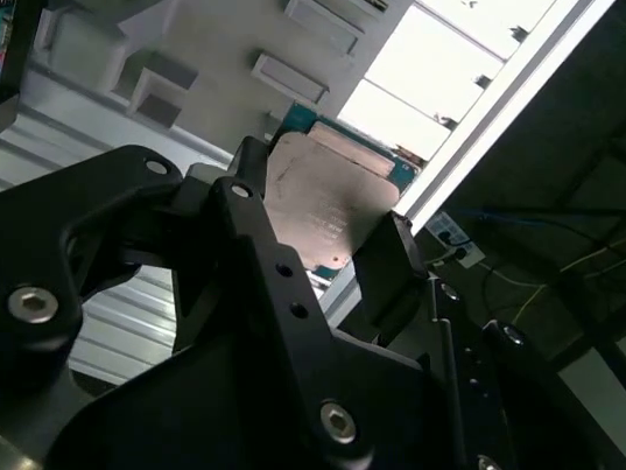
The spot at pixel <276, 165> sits 142mm from the camera.
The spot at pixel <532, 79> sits 354mm from the camera.
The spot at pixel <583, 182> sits 1314mm from the camera.
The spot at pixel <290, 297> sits 82mm from the camera.
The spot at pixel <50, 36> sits 292mm from the camera.
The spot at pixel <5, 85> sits 326mm from the camera.
